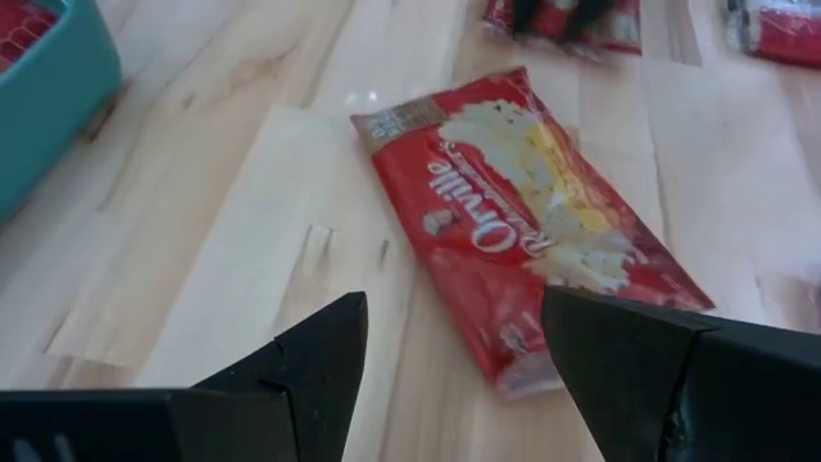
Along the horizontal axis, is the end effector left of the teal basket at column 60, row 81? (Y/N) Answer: N.
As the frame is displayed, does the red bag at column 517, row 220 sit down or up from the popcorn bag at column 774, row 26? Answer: down
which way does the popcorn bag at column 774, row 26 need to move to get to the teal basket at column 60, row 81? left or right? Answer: left
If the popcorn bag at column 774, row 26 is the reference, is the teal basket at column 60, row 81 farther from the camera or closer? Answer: closer
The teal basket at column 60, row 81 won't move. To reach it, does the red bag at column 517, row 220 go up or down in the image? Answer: up
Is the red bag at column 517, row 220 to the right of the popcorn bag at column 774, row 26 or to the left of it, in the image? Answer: left
